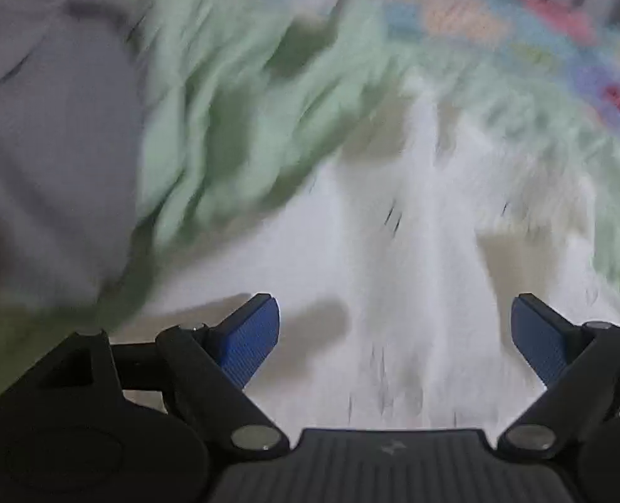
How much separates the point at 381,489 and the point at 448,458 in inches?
0.42

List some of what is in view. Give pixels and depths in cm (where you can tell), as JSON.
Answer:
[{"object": "patchwork quilt", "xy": [448, 5]}, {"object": "white cloth", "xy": [423, 232]}, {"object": "pale green bedcover", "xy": [274, 106], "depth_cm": 29.6}, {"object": "grey garment", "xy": [4, 94]}]

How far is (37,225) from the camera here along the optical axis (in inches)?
6.73

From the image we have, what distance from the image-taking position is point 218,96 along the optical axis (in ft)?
0.969

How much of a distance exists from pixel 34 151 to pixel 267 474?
0.161 meters

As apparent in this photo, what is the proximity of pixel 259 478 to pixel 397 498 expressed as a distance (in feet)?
0.061

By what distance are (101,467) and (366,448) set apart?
39 millimetres

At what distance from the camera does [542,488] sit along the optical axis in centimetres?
5.0

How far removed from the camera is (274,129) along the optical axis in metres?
0.292

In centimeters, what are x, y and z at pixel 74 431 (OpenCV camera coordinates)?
(-3.9, 2.9, 6.4)

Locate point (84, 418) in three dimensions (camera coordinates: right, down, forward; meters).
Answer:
(-0.038, 0.028, 0.067)

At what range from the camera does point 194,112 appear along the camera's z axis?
28.3 cm

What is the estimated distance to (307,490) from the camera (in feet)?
0.186

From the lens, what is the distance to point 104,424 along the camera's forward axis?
0.218 ft

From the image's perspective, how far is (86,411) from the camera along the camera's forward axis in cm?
6.9
